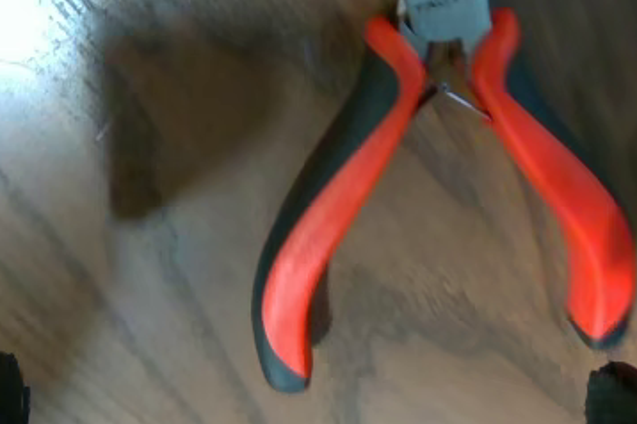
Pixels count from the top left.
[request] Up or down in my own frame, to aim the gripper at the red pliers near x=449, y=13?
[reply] up
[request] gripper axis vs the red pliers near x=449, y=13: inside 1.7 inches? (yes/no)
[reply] no
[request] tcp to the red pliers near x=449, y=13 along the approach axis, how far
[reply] 25 millimeters
